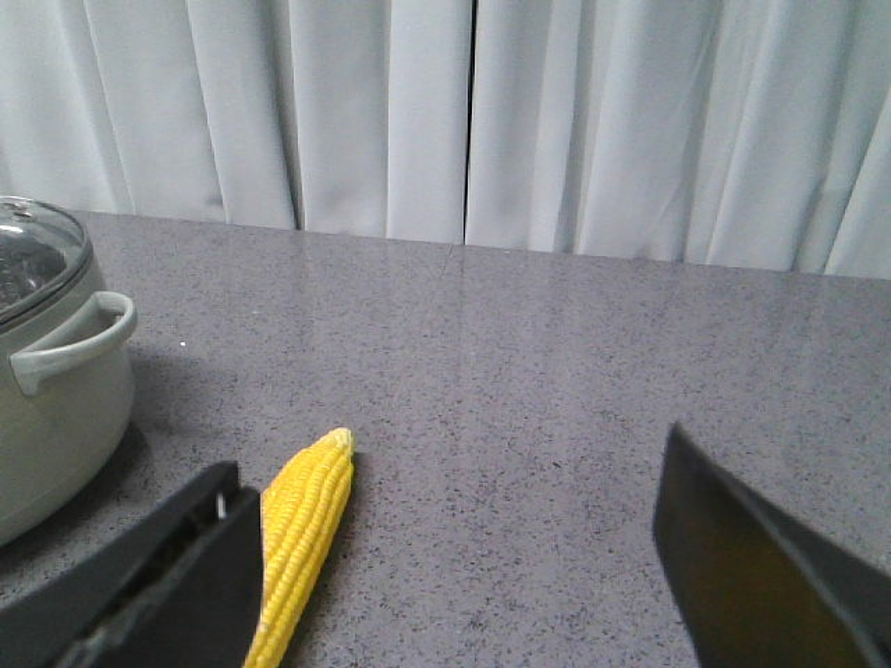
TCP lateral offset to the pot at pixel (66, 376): Left by 205 millimeters
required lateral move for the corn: Left
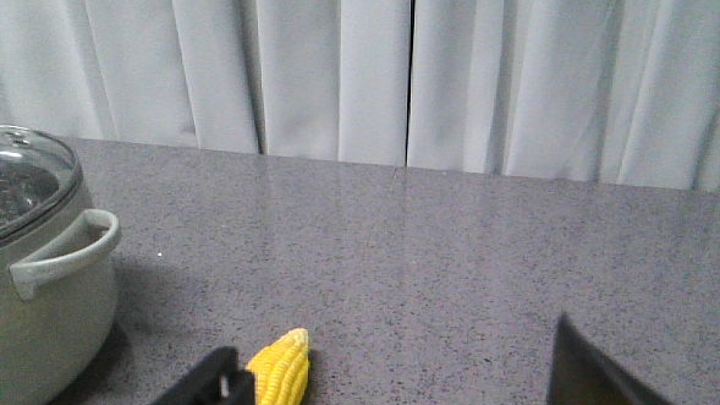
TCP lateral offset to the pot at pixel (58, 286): Left by 206 millimeters
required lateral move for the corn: Left
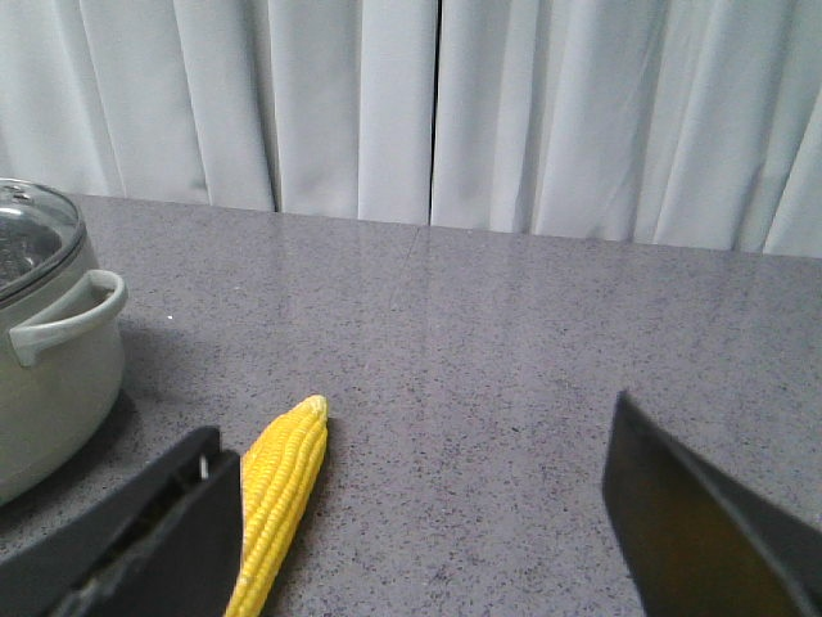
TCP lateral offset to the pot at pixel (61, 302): Left by 202 millimeters
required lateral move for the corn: Left
